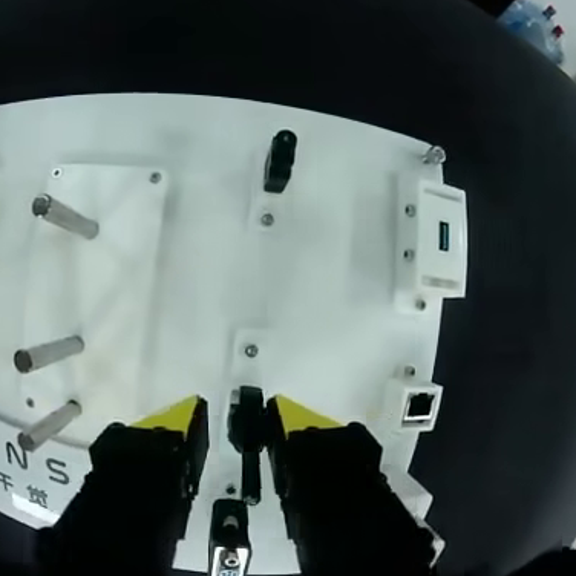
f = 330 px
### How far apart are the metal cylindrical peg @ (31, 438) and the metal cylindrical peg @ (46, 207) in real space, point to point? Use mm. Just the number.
76

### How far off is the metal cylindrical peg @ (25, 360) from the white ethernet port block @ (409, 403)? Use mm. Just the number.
145

